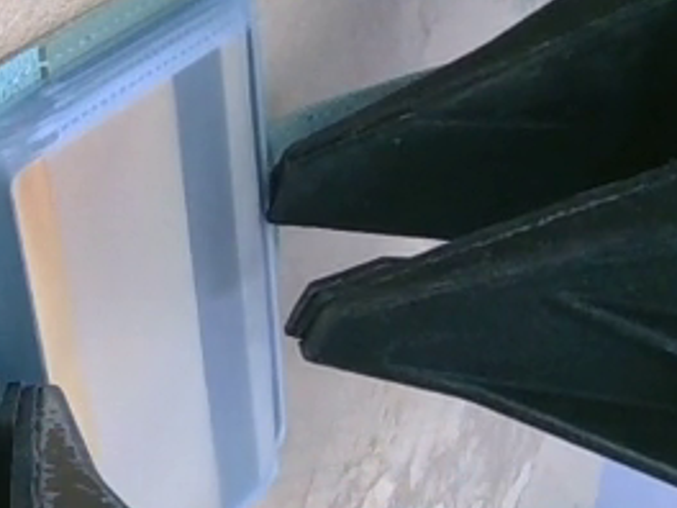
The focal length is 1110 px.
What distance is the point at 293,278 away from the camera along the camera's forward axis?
0.243m

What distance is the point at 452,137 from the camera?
198 mm

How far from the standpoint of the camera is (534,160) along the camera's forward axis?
8.11 inches

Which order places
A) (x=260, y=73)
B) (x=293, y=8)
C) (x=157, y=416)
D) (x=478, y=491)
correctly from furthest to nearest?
(x=478, y=491), (x=293, y=8), (x=260, y=73), (x=157, y=416)

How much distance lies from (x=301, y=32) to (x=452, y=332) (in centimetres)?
7.9

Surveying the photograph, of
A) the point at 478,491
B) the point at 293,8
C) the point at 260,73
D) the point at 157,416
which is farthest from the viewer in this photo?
the point at 478,491

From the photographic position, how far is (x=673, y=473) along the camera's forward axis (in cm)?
19.4

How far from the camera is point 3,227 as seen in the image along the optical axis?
0.135m

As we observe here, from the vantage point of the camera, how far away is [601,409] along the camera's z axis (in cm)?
19.4

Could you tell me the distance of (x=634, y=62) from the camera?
19.5cm

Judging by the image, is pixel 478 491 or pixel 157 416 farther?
pixel 478 491

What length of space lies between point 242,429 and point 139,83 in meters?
0.073

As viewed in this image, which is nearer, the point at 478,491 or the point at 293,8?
the point at 293,8

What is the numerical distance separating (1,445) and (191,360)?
7.3 centimetres

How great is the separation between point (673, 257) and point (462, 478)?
0.833 ft

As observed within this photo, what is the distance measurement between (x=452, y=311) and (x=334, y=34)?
0.291ft

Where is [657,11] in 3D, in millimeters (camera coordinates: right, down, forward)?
(48, -38, 189)

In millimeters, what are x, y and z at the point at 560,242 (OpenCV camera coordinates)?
(30, -2, 170)

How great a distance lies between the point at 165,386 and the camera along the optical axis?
0.175m

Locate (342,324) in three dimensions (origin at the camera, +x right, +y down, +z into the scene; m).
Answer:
(0.000, 0.011, 0.175)

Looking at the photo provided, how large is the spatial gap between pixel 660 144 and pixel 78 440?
0.131 meters

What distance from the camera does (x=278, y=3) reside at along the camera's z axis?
0.710 ft
